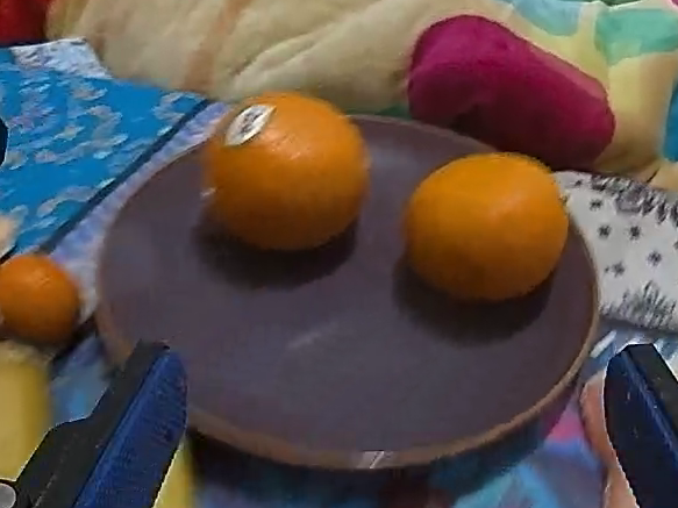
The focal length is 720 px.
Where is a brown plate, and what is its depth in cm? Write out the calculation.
Position in the image: (325, 360)
Opposite edges: (98, 293), (596, 293)
Span in pixels = 596 - 98 = 498 px
Real span ≈ 18.9 cm
Distance from the camera = focal length × real span / span in pixels = 720 × 18.9 / 498 = 27.3 cm
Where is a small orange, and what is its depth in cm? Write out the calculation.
Position in the image: (285, 166)
Opposite edges: (204, 172), (368, 172)
Span in pixels = 368 - 204 = 164 px
Real span ≈ 6.6 cm
Distance from the camera = focal length × real span / span in pixels = 720 × 6.6 / 164 = 29.0 cm
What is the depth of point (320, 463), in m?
0.199
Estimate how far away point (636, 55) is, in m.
0.545
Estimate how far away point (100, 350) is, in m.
0.253
